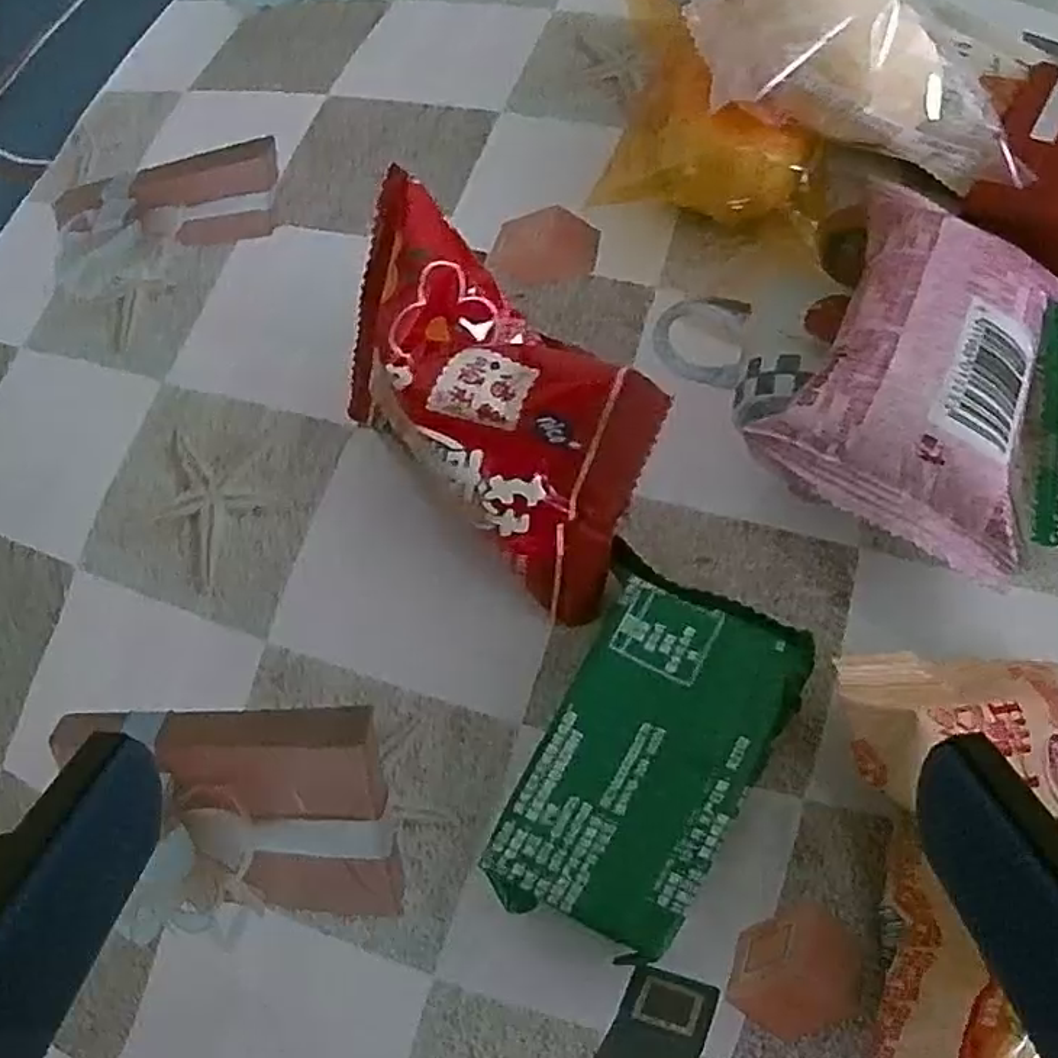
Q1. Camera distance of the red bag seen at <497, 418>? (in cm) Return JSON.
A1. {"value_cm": 16.4}

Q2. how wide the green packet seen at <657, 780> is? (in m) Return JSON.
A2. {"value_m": 0.040}

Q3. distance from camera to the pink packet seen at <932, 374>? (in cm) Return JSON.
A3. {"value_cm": 17.4}

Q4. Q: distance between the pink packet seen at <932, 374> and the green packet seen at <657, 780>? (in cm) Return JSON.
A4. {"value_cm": 10.0}

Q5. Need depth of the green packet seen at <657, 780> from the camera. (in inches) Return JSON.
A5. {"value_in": 6.4}

